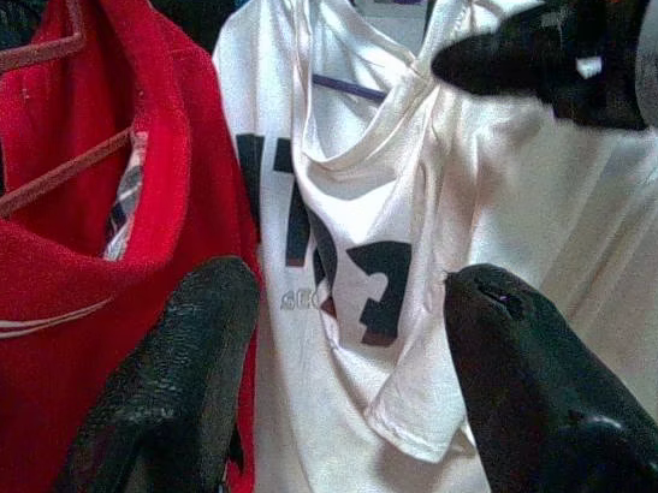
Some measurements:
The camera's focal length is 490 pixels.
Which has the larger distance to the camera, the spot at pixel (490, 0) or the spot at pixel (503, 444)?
The spot at pixel (490, 0).

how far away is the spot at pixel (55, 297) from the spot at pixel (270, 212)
Roughly 25.0cm.

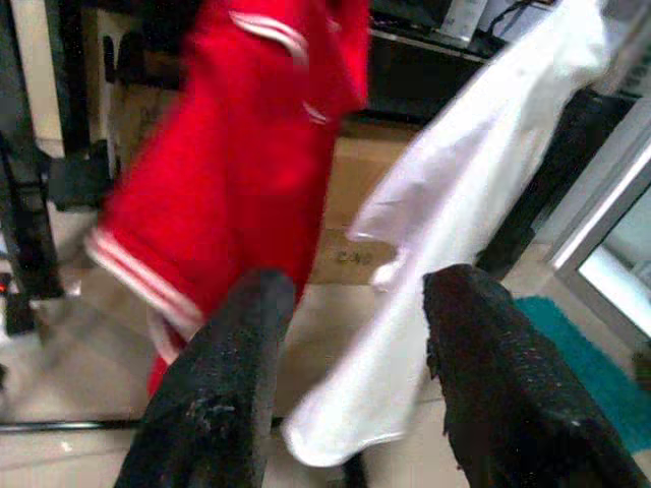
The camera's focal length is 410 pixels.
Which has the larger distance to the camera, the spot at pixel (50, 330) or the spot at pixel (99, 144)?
The spot at pixel (99, 144).

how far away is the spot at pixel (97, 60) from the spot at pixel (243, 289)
Roughly 108.2cm.

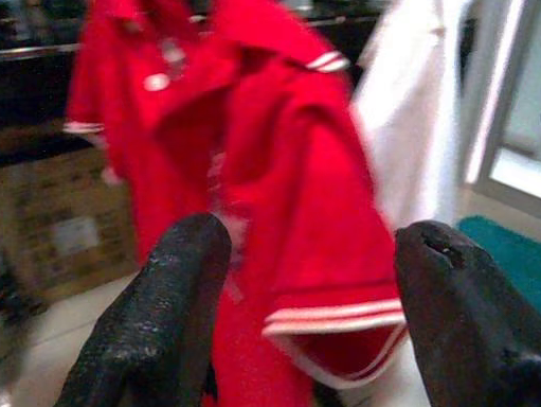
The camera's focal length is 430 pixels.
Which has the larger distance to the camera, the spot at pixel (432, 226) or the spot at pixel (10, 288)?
The spot at pixel (10, 288).

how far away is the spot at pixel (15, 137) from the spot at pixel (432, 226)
Roughly 107.1cm.

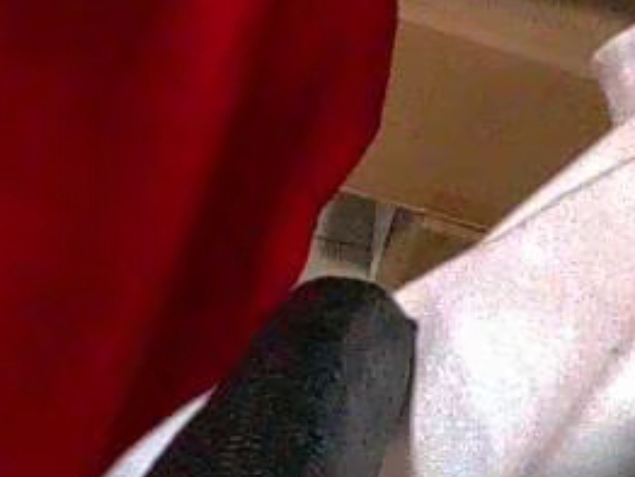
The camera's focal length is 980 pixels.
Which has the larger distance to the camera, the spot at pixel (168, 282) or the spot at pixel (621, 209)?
The spot at pixel (168, 282).

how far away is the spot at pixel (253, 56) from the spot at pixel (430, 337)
Roughly 18.1cm.

